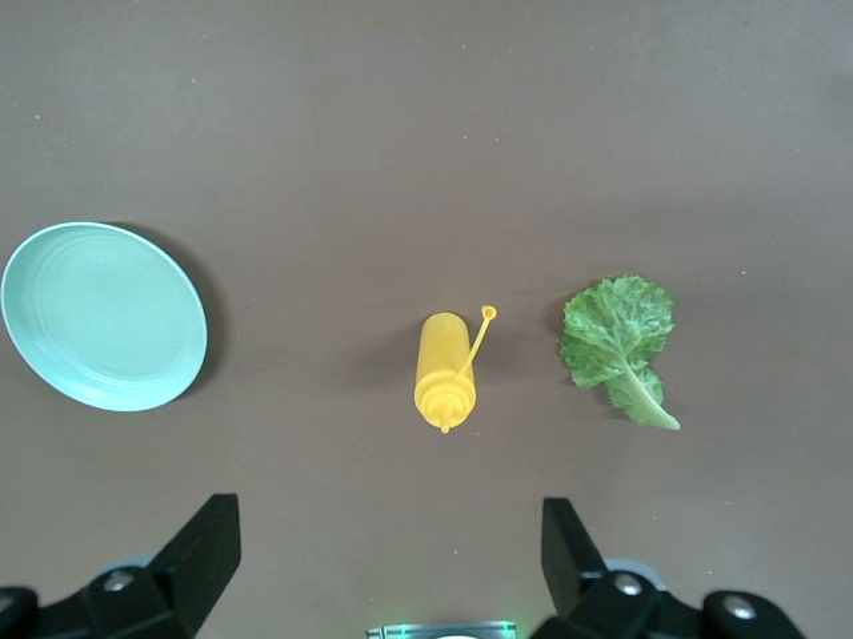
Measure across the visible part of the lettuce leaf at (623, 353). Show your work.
Physical span ~ 9.5 cm
Opposite edges: (563, 357), (659, 352)
Apparent span = sqrt((659 - 563)**2 + (357 - 352)**2) = 96 px
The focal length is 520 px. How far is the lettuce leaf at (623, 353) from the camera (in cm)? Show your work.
Depth = focal length * physical span / apparent span = 520 * 9.5 / 96 = 51.5 cm
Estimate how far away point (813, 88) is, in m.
0.44
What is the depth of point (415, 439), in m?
0.57
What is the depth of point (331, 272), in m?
0.51
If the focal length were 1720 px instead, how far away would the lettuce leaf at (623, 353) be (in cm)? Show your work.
Depth = focal length * physical span / apparent span = 1720 * 9.5 / 96 = 170.2 cm
